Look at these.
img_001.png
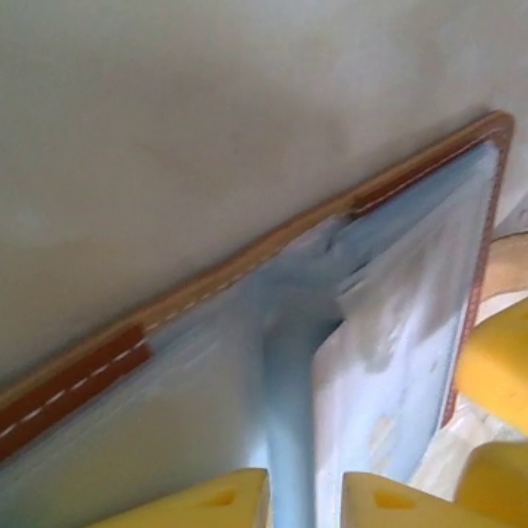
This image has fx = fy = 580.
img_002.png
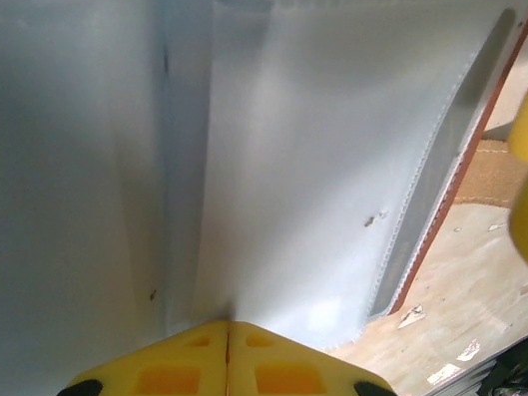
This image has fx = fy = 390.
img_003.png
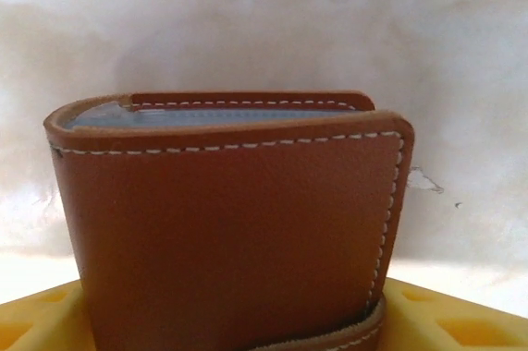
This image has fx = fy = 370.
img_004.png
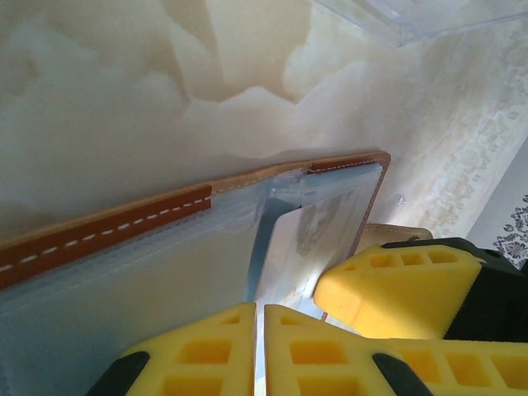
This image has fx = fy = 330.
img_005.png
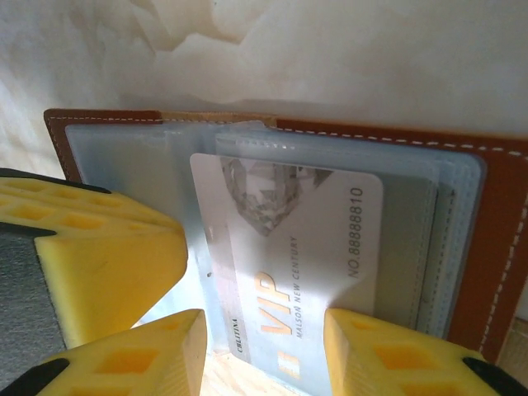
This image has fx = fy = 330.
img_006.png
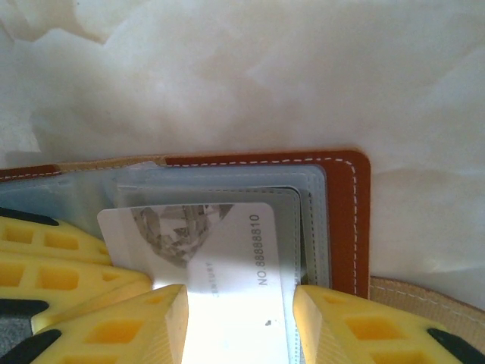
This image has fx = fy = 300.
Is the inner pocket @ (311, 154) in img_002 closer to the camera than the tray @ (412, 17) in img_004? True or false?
True
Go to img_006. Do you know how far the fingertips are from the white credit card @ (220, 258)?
0.6 inches
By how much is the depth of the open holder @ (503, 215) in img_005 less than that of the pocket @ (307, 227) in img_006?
0.8 inches
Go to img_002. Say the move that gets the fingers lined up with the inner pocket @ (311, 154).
Right: 0.6 inches, up: 1.8 inches
